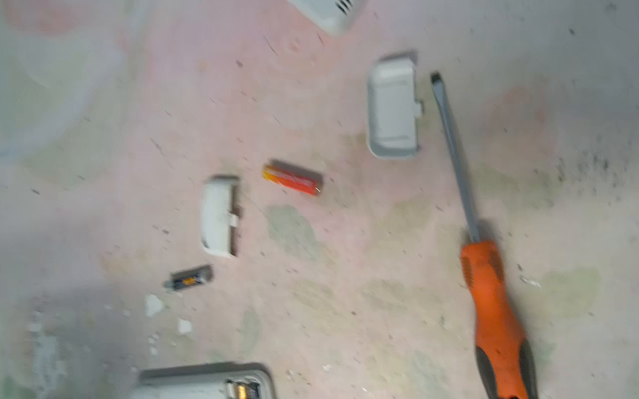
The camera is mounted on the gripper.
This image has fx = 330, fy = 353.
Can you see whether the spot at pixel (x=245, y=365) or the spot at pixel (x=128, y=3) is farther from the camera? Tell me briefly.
The spot at pixel (x=128, y=3), it's more distant.
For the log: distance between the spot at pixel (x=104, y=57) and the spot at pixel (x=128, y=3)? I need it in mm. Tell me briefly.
Just about 47 millimetres.
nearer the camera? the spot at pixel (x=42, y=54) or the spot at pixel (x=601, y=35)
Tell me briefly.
Closer: the spot at pixel (x=601, y=35)
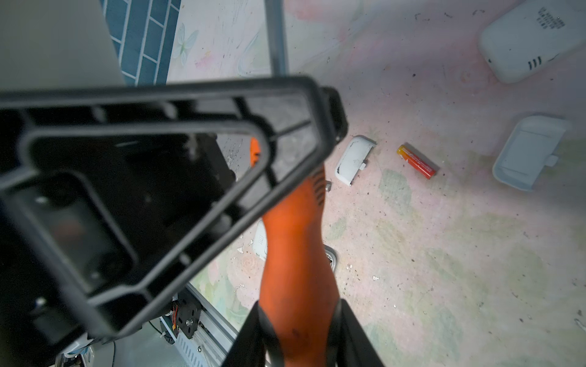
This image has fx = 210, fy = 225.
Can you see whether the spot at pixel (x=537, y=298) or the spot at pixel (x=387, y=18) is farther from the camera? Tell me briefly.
The spot at pixel (x=387, y=18), it's more distant.
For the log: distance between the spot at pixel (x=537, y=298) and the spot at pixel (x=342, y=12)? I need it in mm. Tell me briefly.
Just about 359 millimetres.
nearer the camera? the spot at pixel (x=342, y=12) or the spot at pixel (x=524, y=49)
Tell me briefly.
Closer: the spot at pixel (x=524, y=49)
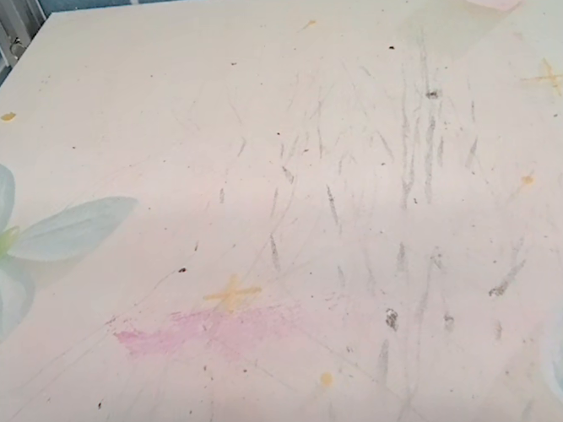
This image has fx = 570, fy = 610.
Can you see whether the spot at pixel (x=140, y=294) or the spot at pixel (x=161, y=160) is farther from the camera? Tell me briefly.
The spot at pixel (x=161, y=160), it's more distant.
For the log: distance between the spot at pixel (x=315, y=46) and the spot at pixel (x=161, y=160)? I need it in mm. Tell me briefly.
Just about 121 millimetres.
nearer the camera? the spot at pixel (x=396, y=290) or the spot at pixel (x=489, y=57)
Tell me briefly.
Closer: the spot at pixel (x=396, y=290)
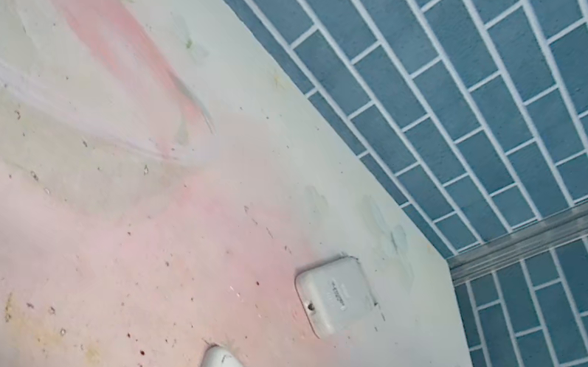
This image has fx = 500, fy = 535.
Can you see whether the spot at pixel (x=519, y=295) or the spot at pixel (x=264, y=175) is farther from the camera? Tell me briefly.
The spot at pixel (x=519, y=295), it's more distant.
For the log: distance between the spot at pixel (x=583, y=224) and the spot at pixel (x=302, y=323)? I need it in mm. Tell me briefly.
Just about 612 millimetres.
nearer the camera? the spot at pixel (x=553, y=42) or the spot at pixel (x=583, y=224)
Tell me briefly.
Closer: the spot at pixel (x=553, y=42)
